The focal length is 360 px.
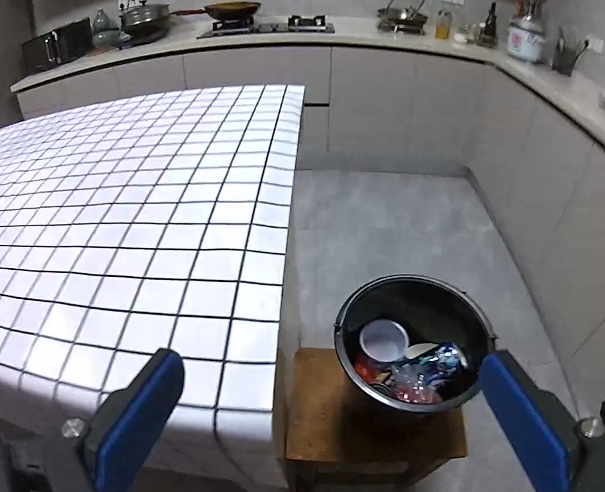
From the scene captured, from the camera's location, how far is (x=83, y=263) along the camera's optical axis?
319 millimetres

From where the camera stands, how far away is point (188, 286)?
0.298 meters

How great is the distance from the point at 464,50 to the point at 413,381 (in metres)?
1.753

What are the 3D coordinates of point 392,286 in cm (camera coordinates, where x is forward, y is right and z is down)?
(56.8, 14.8, 6.7)

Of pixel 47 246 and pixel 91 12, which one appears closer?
pixel 47 246

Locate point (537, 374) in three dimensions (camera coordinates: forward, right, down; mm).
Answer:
(1069, 889, 493)

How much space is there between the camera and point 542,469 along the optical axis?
5.9 cm

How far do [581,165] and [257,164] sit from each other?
1169 mm

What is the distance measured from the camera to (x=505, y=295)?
1.362 meters

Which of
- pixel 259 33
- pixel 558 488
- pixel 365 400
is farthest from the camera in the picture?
pixel 259 33

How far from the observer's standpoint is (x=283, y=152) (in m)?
0.480

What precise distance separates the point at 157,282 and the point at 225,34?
1764 mm

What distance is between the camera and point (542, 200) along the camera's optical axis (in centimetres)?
122.1

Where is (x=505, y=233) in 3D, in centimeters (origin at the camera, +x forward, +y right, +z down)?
(156.2, 101.2, -6.5)

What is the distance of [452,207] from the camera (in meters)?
1.821

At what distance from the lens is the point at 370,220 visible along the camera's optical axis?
68.21 inches

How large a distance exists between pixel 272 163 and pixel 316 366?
450 mm

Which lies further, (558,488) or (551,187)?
(551,187)

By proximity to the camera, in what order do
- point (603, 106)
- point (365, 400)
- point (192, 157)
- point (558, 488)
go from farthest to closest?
point (603, 106), point (365, 400), point (192, 157), point (558, 488)

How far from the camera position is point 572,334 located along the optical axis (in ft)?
3.316

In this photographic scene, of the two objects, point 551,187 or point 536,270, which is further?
point 536,270

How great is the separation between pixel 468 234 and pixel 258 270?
160.6cm

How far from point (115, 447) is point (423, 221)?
1796 millimetres
